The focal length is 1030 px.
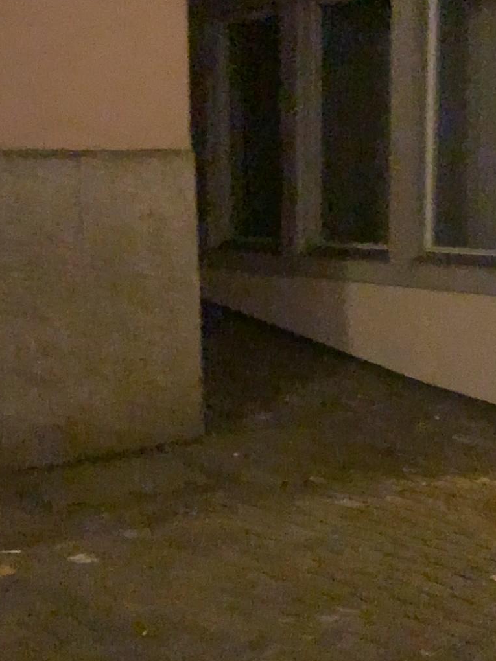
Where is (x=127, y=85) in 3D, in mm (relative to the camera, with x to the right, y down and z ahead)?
(-557, -1130, 4749)

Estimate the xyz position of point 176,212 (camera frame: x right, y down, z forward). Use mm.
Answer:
(-345, -567, 4940)

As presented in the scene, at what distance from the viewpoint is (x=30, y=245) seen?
14.9 ft

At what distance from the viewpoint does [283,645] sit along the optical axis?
296 cm

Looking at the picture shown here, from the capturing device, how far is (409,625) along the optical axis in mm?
3113

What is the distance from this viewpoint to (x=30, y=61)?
4.47m

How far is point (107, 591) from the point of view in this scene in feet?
10.7

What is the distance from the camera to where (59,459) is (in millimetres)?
4657

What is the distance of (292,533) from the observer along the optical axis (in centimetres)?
382

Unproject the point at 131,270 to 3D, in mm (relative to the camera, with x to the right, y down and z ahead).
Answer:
(-544, -281, 4841)

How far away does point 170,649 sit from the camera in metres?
2.89

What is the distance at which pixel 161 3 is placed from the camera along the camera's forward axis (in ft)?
15.8
